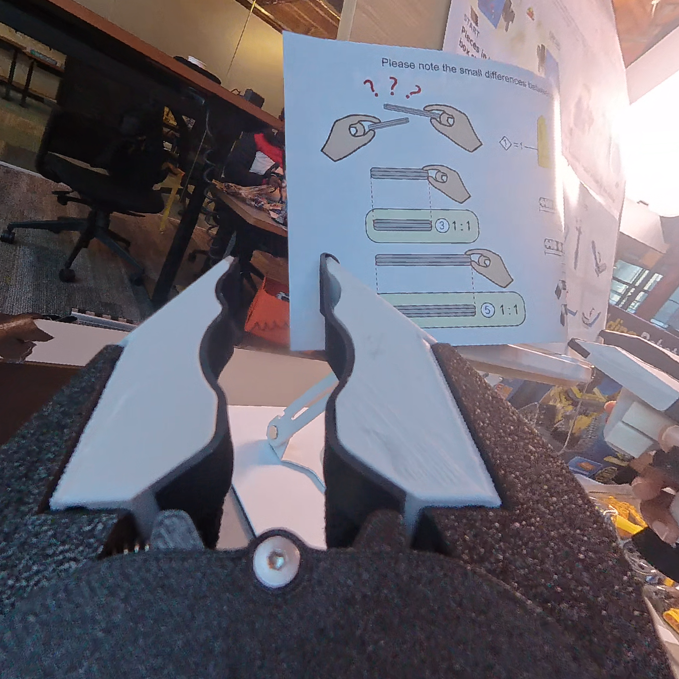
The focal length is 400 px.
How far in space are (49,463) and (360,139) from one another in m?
0.146

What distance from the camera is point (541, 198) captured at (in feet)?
0.642

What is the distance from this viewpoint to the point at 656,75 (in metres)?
0.462

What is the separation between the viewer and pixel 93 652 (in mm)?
44

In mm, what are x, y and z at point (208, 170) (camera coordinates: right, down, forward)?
(-539, -694, 1540)

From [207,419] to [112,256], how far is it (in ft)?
8.353

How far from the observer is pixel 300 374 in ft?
1.550

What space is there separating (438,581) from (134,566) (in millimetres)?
38

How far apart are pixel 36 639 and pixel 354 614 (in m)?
0.036

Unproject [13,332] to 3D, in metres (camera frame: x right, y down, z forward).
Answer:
(-0.252, -0.005, 0.283)

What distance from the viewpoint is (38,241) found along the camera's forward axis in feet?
6.176

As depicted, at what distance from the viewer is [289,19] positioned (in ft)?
11.883

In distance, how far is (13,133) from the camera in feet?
9.948

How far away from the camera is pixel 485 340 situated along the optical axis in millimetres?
179

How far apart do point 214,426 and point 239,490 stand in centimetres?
21.9

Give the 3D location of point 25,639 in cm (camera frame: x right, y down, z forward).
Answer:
(-3.5, 3.3, 4.4)

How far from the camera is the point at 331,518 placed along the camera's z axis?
28.0 centimetres

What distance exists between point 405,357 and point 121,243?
2.554 meters
